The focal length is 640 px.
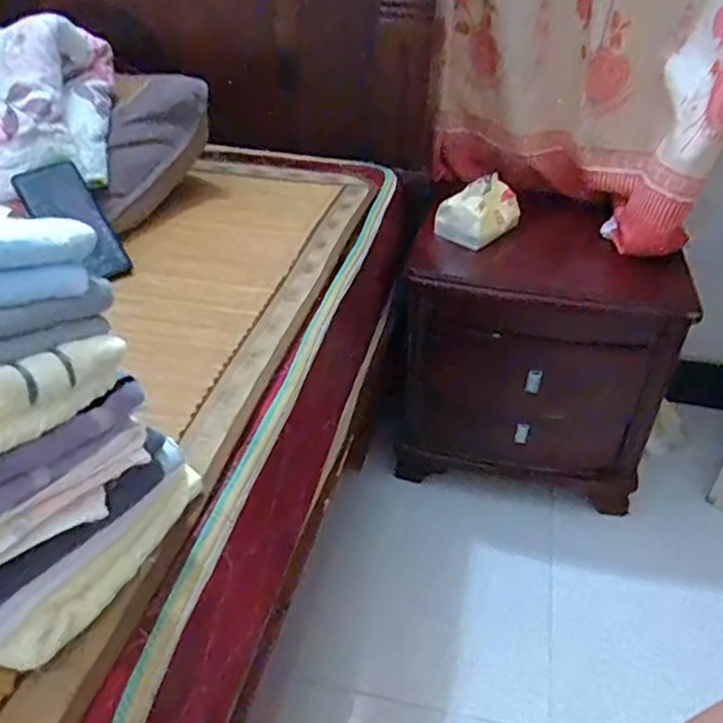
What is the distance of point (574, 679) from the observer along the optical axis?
100.5 centimetres

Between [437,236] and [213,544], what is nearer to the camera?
[213,544]

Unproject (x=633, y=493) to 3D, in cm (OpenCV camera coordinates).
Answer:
(54.7, 26.5, 125.9)

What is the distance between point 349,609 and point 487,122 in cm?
91.2

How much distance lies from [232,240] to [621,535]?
0.931 metres

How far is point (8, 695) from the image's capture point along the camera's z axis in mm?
427

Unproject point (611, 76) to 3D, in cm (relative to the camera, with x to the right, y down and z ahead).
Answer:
(41.0, -46.6, 102.5)

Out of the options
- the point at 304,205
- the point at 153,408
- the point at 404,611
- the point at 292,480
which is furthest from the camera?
the point at 404,611

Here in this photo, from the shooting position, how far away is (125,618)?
468mm

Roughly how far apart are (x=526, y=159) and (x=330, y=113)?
40.2 centimetres

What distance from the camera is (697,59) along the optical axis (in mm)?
966

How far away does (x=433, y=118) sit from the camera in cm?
120.7

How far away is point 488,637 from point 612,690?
0.206 meters

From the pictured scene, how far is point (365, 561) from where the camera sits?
46.21 inches

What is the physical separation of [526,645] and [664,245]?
27.79 inches

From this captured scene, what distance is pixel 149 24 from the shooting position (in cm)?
131.4

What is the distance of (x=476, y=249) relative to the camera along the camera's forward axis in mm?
1089

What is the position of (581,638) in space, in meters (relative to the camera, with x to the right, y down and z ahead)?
(0.369, 0.464, 1.059)

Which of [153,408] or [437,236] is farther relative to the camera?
[437,236]

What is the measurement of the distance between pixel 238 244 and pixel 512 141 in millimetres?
578

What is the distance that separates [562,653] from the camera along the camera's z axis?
40.75 inches

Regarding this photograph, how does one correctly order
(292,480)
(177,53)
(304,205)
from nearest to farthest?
(292,480) < (304,205) < (177,53)

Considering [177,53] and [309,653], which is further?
[177,53]
